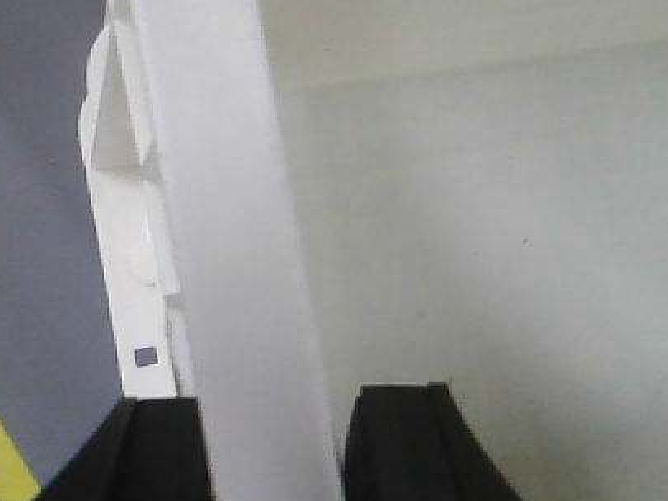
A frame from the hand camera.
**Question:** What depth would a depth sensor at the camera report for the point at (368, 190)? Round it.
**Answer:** The point at (368, 190) has a depth from the camera of 0.34 meters.

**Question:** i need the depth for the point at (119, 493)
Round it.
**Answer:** The camera sees the point at (119, 493) at a depth of 0.09 meters.

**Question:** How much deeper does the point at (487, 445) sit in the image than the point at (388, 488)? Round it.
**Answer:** The point at (487, 445) sits deeper in the scene than the point at (388, 488), by 0.25 meters.

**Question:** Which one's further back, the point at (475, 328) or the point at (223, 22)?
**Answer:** As for the point at (475, 328) and the point at (223, 22), the farther away is the point at (475, 328).

